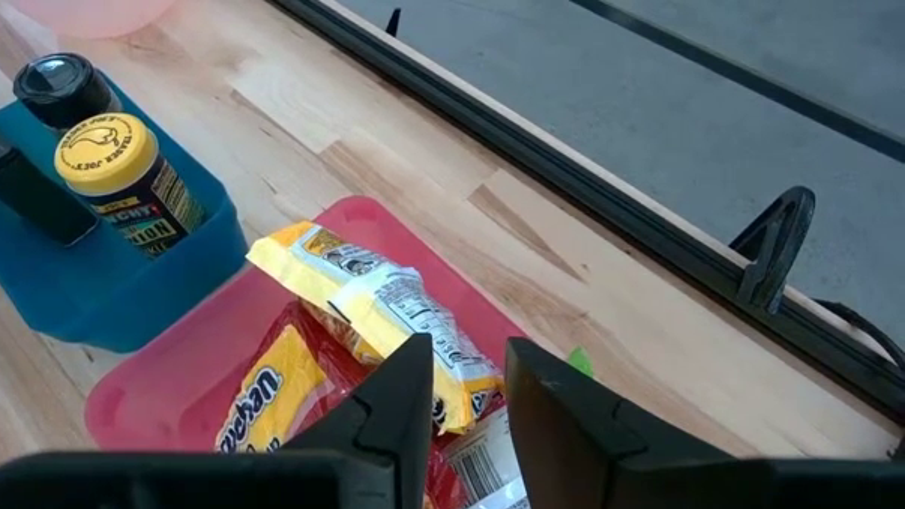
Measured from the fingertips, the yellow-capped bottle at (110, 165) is 9 in away.
